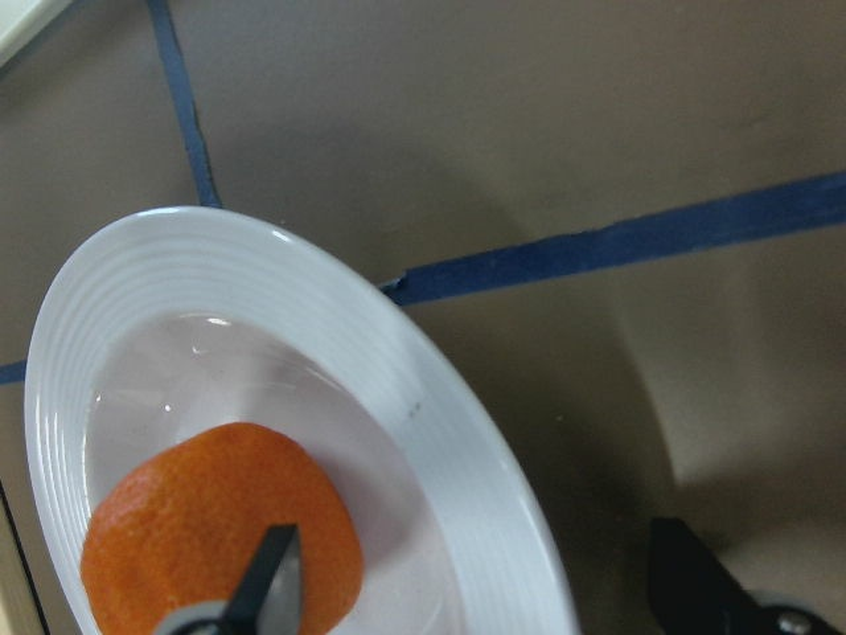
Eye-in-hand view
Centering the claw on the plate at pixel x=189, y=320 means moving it 8cm to the left and 6cm up.
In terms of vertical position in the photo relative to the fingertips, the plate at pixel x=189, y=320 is further up.
